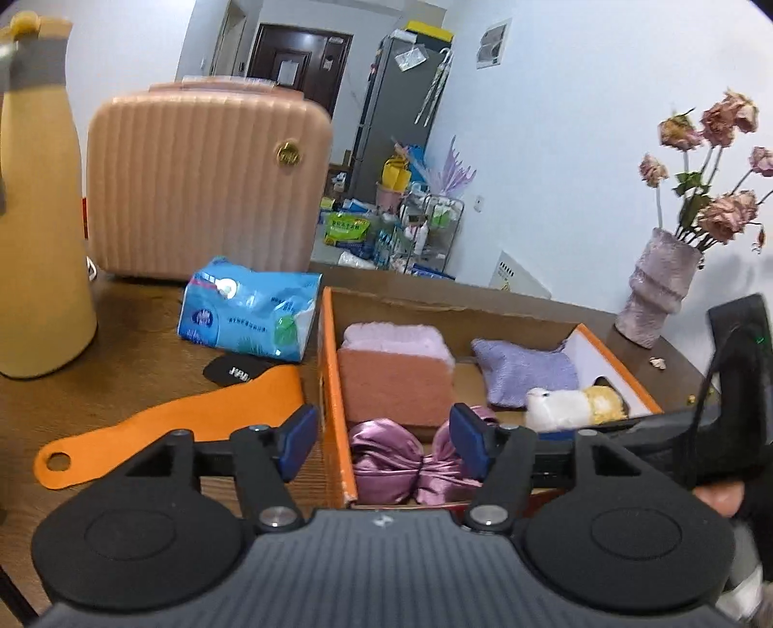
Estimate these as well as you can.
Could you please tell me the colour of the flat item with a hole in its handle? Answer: Orange
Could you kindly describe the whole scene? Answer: An open box of folded cloths and other soft items sits on a brown tabletop, with a ribbed case, a packet and a flat handled item nearby. Dried-looking flowers stand in a vase on the right, against a pale wall. Behind the table are a dark door, a tall grey cabinet-like unit and a cluttered rack, while black gripper parts fill the foreground.
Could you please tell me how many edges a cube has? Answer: 12 edges
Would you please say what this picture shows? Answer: A black gripper is in front of a tabletop holding an open box of soft items, a ribbed case, a soft packet and a vase of flowers.
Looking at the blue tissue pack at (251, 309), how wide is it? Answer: approx. 7.8 cm
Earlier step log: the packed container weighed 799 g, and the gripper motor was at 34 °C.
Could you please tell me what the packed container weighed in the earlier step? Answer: 799 g
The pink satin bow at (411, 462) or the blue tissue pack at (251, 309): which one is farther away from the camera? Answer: the blue tissue pack
